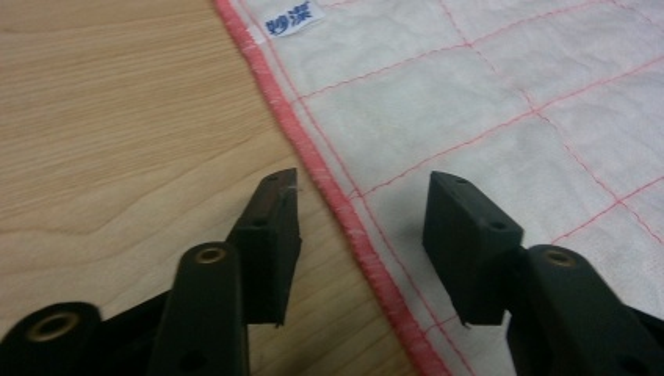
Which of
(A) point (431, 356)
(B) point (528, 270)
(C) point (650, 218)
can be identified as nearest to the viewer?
(B) point (528, 270)

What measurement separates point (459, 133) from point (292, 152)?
0.065 meters

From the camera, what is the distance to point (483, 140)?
131 millimetres

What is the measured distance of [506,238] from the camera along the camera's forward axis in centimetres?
6.8

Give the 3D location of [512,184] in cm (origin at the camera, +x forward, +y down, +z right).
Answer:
(12.2, -0.2, 6.5)

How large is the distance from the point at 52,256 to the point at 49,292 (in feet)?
0.036

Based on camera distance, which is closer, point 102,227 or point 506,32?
point 102,227

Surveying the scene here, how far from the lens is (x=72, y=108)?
128 mm

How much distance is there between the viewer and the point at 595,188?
0.405 feet

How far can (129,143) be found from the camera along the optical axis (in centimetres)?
12.2

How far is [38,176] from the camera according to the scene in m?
0.114

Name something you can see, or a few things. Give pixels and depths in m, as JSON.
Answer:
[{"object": "red hem", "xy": [345, 212], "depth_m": 0.114}, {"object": "small blue-lettered label", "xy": [295, 21], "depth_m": 0.159}]

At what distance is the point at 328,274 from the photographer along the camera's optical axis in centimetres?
10.3

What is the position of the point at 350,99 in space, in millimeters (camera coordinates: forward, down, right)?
(137, -36, 7)

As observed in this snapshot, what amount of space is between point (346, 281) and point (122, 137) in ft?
0.312

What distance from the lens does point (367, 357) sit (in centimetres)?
9.3

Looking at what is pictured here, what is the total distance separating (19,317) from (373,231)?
0.340ft

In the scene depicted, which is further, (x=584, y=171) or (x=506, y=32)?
(x=506, y=32)
